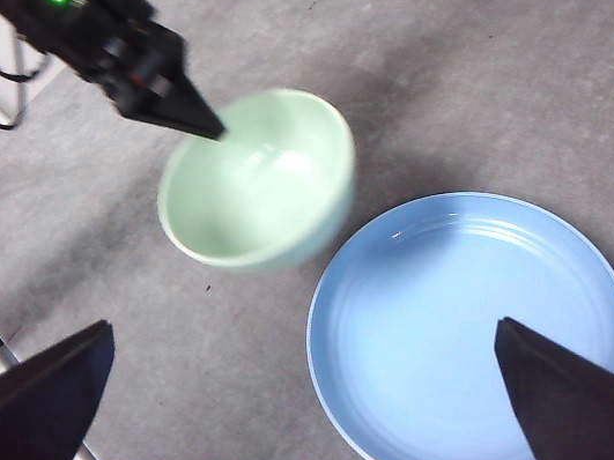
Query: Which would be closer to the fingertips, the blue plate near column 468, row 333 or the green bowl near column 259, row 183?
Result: the blue plate
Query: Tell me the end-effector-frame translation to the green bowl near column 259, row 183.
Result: left 1.4 inches, then down 2.2 inches, then forward 11.4 inches
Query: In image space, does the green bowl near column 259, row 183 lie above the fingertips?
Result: yes
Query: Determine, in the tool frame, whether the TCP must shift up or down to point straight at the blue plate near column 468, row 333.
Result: down
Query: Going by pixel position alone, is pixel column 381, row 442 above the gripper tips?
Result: no
